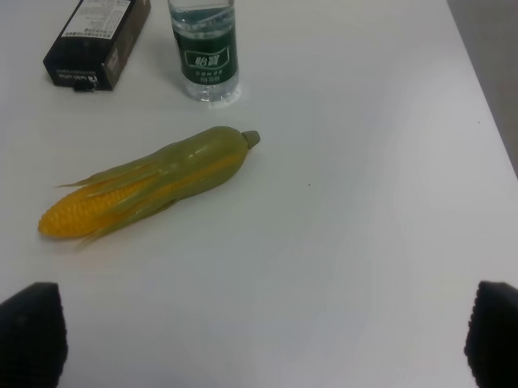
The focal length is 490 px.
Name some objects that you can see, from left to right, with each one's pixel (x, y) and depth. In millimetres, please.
1. black box: [91, 52], 507 mm
2. yellow corn cob: [113, 199], 400 mm
3. clear plastic water bottle: [204, 31], 444 mm

